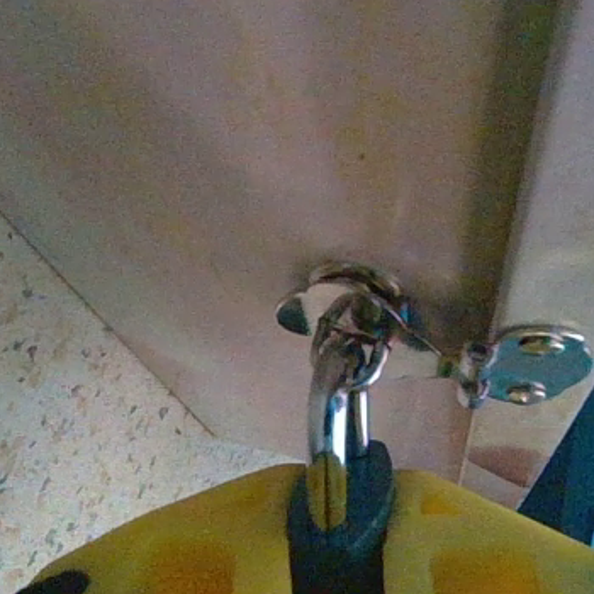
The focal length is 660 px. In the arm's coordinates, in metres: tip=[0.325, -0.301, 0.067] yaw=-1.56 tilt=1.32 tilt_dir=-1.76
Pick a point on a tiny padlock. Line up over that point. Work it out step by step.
Tiny padlock: at (328, 425)
Where the gripper would land: (7, 421)
Offset right in the image ≈ -0.004 m
Offset up in the image ≈ 0.024 m
Image right, in the arm's axes = (cos(yaw), sin(yaw)) = (cos(-1.56), sin(-1.56)) = (0.011, -1.000)
Image up, in the arm's axes = (-sin(yaw), cos(yaw)) = (1.000, 0.011)
Move = offset right × image right + offset up × image up = -0.004 × (0.011, -1.000) + 0.024 × (1.000, 0.011) = (0.024, 0.004) m
Goal = tip + move = (0.325, -0.301) + (0.024, 0.004) = (0.349, -0.297) m
Length of the move = √(0.024² + 0.004²) = 0.024 m
Lined up to begin with (within 0.02 m)? 0.024 ≥ 0.02, so no
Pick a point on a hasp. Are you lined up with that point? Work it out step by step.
Hasp: at (375, 323)
Where the gripper would land: (7, 421)
Offset right in the image ≈ 0.005 m
Offset up in the image ≈ 0.032 m
Image right, in the arm's axes = (cos(yaw), sin(yaw)) = (cos(-1.56), sin(-1.56)) = (0.011, -1.000)
Image up, in the arm's axes = (-sin(yaw), cos(yaw)) = (1.000, 0.011)
Move = offset right × image right + offset up × image up = 0.005 × (0.011, -1.000) + 0.032 × (1.000, 0.011) = (0.032, -0.005) m
Goal = tip + move = (0.325, -0.301) + (0.032, -0.005) = (0.357, -0.306) m
Length of the move = √(0.032² + (-0.005)²) = 0.032 m
Lined up (within 0.02 m)? 0.032 ≥ 0.02, so no
